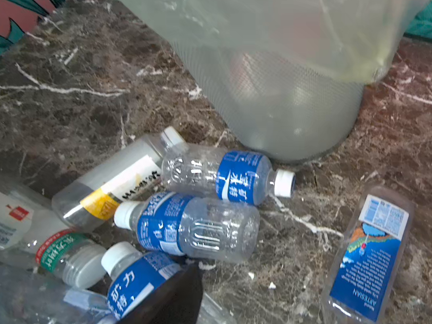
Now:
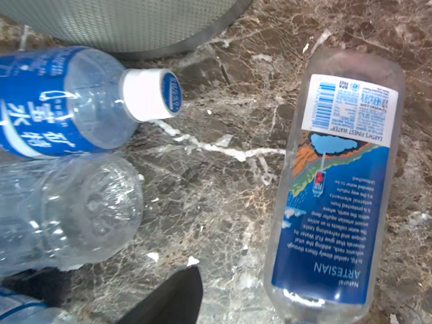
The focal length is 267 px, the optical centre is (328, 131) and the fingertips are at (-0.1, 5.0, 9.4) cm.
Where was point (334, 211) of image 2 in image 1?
[368, 265]
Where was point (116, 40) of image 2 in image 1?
[272, 152]
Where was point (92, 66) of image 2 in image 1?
[264, 164]
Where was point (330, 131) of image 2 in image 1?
[372, 224]
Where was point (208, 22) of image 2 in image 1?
[315, 153]
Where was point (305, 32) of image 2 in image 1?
[363, 169]
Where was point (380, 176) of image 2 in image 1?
[393, 254]
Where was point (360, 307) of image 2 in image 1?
out of view
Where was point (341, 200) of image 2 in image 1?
[372, 260]
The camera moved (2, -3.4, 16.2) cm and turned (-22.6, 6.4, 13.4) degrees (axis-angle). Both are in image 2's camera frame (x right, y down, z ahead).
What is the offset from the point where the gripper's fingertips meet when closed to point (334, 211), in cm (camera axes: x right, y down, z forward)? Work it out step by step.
Match in image 1: (368, 265)
Lens distortion: small, but non-square pixels can throw off triangulation
Depth by eye ≈ 13.5 cm
Right of the camera ≈ 0.3 cm
Down from the camera ≈ 3.8 cm
Offset = (right, down, depth) - fingertips = (0.3, 3.8, 13.5) - (-0.1, 5.0, 9.4) = (0.4, -1.2, 4.1) cm
Between the fingers? no
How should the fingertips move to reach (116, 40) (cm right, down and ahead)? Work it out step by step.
Match in image 1: (272, 152)
Lens distortion: small
Corrected for the turn = (272, 152) rotated by (22.6, -6.4, -13.4) degrees = (231, 61)
Shift in x = 231 - 116 = 115 px
Pixels from centre = 231 - 328 = -97 px
Depth = (focal length * move right - pixels from centre * move ahead) / shift = (267 * 2 - (-97) * 16.2) / 115 = (534 - (-1571.4)) / 115 = 2105.4 / 115 = 18.3 cm
Right of the camera ≈ -14.5 cm
Down from the camera ≈ -5.9 cm
Offset = (right, down, depth) - fingertips = (-14.5, -5.9, 18.3) - (-0.1, 5.0, 9.4) = (-14.4, -10.9, 8.9) cm
Between the fingers? no
